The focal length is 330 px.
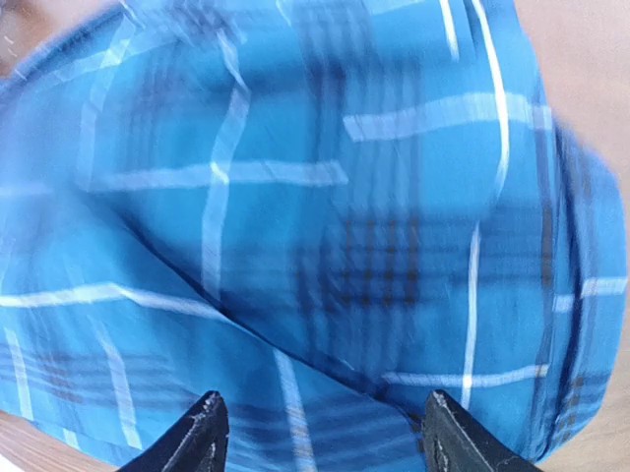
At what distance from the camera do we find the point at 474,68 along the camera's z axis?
0.136m

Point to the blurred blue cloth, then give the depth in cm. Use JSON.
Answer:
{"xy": [325, 197], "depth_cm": 15.2}

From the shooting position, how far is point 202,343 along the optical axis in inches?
5.60

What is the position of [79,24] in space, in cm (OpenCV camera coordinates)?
(-24.8, -21.6, 23.3)

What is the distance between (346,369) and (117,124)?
0.203 m

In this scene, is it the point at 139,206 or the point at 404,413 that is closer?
the point at 404,413

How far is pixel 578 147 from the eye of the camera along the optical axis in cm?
13.1

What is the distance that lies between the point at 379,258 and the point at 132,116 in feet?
0.566

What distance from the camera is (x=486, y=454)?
0.054 metres

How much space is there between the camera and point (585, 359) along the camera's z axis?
0.378 feet

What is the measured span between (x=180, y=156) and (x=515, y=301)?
183mm

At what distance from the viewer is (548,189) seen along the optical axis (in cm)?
13.1

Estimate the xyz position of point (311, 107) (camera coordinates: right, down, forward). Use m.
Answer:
(-0.004, -0.062, 0.156)

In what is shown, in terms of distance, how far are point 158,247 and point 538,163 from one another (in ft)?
0.643

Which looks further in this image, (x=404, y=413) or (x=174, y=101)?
(x=174, y=101)

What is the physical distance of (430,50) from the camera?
0.451ft

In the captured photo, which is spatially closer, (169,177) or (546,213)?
(546,213)

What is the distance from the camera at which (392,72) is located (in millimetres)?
146
